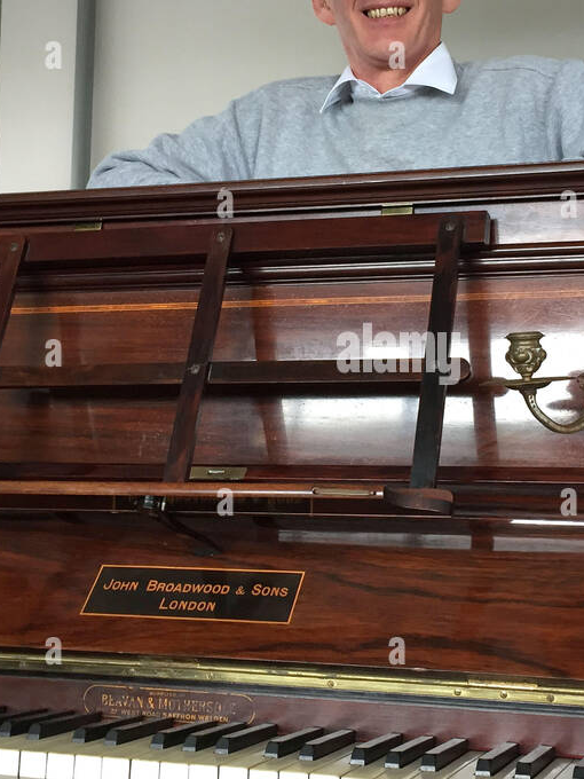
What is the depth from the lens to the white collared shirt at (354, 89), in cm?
239.3
